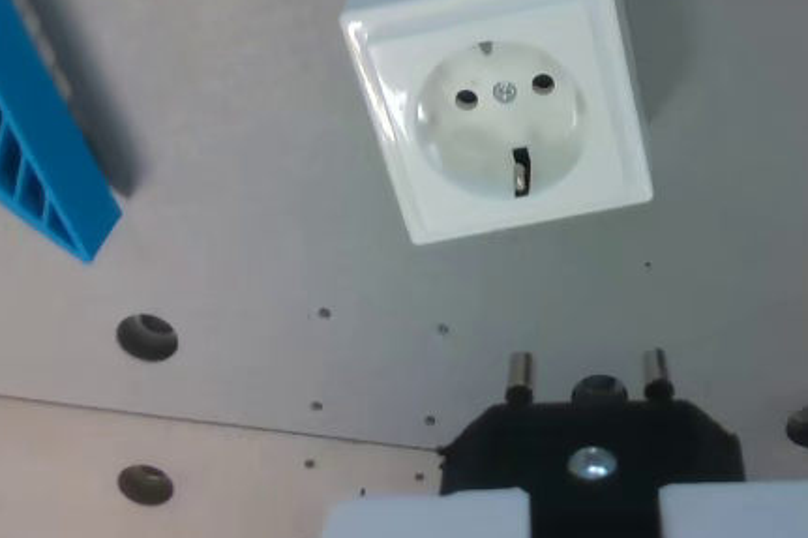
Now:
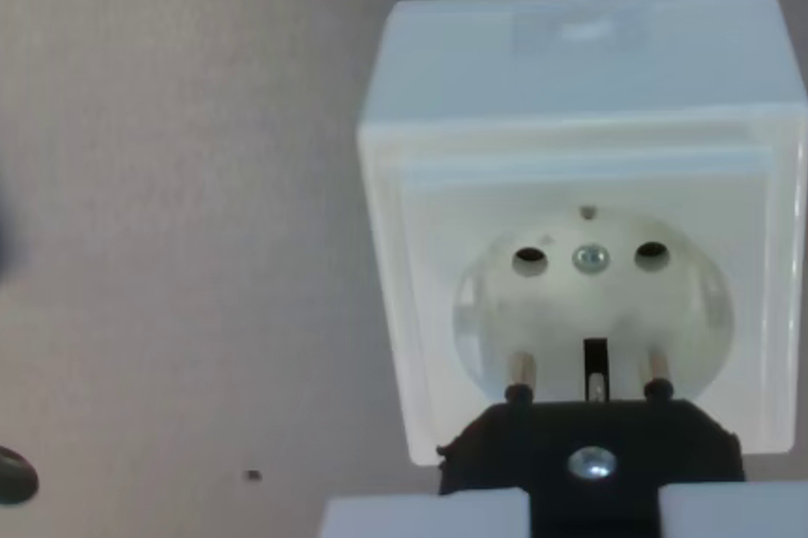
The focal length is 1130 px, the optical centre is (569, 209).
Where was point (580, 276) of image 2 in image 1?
[500, 105]
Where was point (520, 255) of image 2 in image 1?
[459, 97]
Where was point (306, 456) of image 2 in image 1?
[357, 293]
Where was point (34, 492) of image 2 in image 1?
[175, 348]
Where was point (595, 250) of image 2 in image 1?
[506, 85]
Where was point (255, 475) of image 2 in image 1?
[325, 312]
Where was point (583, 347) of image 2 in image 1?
[513, 155]
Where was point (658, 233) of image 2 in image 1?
[544, 67]
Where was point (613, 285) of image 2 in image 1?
[523, 109]
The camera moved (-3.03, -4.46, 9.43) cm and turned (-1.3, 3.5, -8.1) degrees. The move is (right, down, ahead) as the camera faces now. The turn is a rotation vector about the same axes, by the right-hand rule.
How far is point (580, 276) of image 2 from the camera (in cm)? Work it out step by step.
Same point in image 1: (500, 105)
Lens distortion: small
Without the rotation = (500, 105) rotated by (1.3, -3.5, 8.1) degrees = (448, 65)
Parallax in y = 65 − 276 = -211 px
Pixels from centre = 65 − 209 = -144 px
Depth = (focal length × move down − pixels from centre × move ahead) / parallax = (1130 × (-4.46) − (-144) × 9.43) / (-211) = (-5039.8 − (-1357.92)) / (-211) = -3681.88 / (-211) = 17.4 cm
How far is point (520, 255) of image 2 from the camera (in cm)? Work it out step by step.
Same point in image 1: (459, 97)
Lens distortion: small
Without the rotation = (459, 97) rotated by (1.3, -3.5, 8.1) degrees = (408, 51)
Parallax in y = 51 − 255 = -204 px
Pixels from centre = 51 − 209 = -158 px
Depth = (focal length × move down − pixels from centre × move ahead) / parallax = (1130 × (-4.46) − (-158) × 9.43) / (-204) = (-5039.8 − (-1489.94)) / (-204) = -3549.86 / (-204) = 17.4 cm
